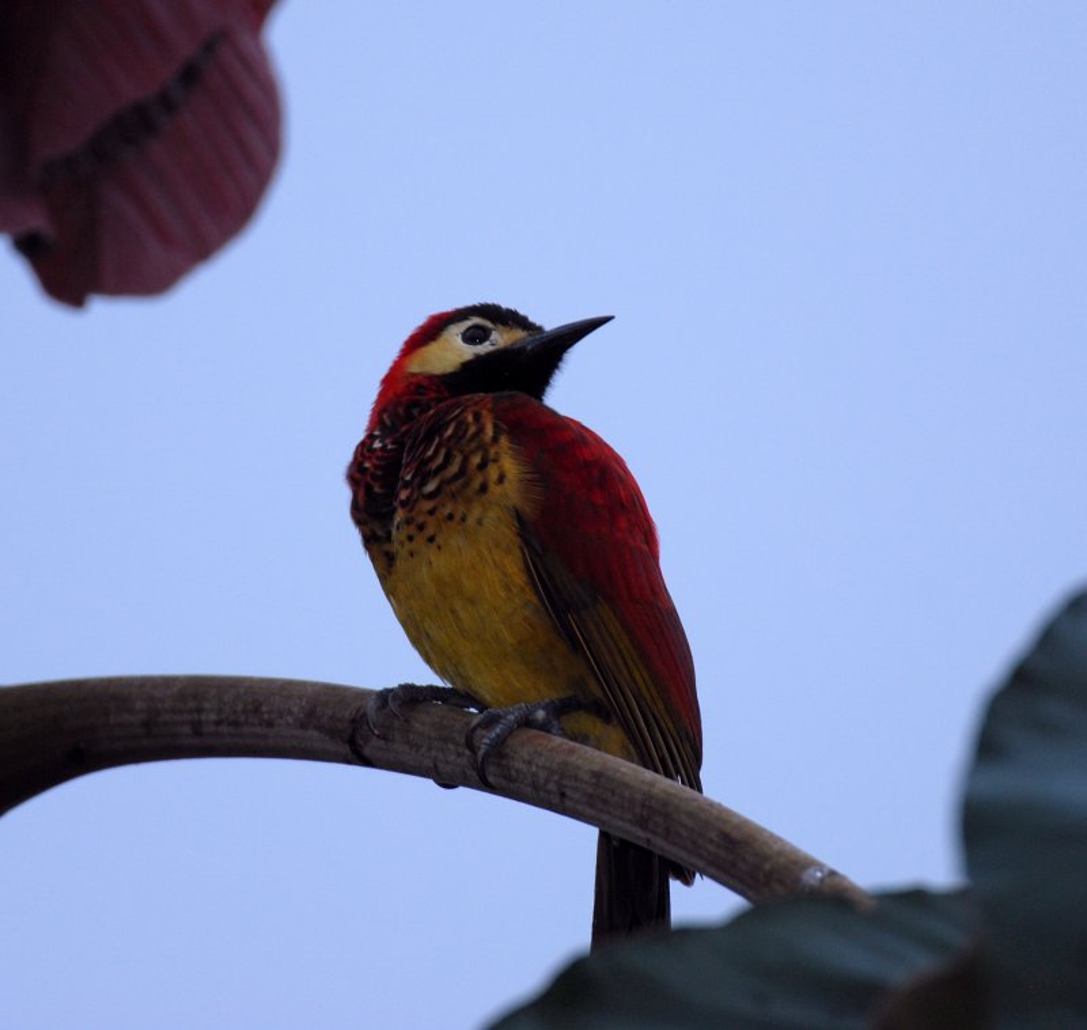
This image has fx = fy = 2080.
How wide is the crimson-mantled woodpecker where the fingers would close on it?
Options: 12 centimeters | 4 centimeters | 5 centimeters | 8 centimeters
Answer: 8 centimeters
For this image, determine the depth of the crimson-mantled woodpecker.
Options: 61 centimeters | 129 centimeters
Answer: 61 centimeters
